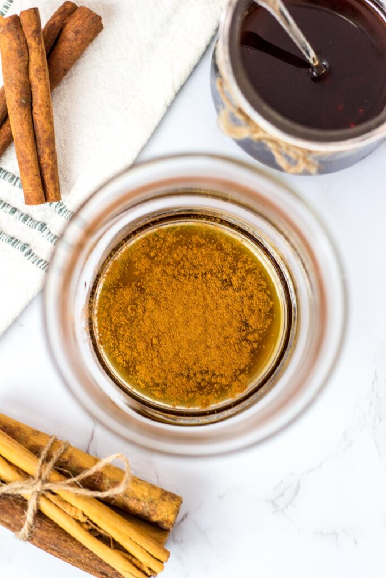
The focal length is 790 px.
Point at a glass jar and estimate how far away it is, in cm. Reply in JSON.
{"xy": [260, 226], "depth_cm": 26.7}
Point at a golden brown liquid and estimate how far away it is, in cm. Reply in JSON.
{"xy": [187, 314], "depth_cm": 25.7}
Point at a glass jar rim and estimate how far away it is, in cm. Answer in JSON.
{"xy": [72, 263], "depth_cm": 25.6}
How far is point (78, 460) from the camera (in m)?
0.246
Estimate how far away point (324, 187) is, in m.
0.256
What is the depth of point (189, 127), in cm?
25.7
